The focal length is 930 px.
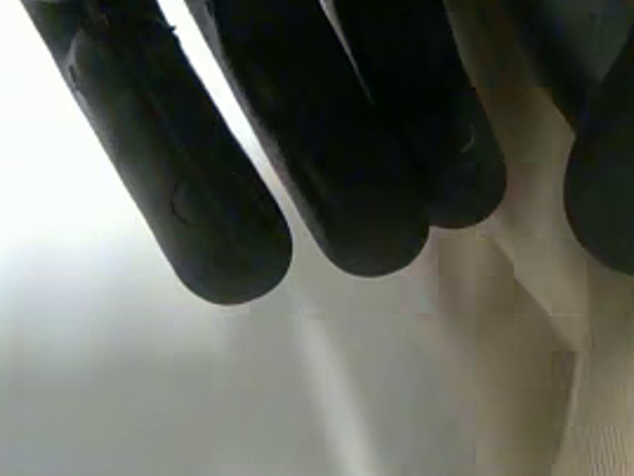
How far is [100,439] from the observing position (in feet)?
1.174

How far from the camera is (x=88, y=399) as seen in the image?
367 mm

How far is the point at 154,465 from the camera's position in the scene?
0.353 metres

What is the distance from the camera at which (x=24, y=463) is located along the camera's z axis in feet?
1.170
